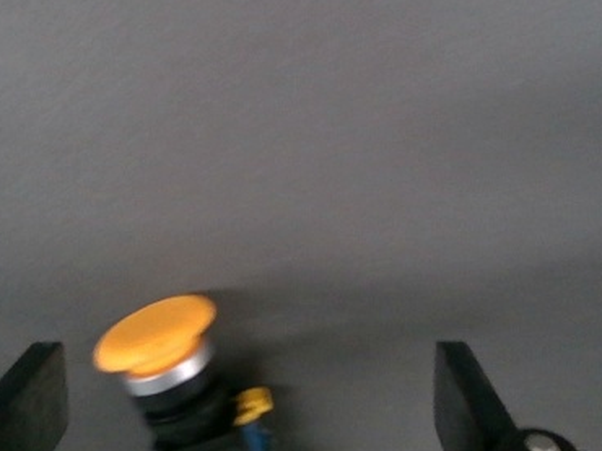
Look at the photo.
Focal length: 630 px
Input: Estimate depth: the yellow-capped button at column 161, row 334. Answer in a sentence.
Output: That's 204 mm.
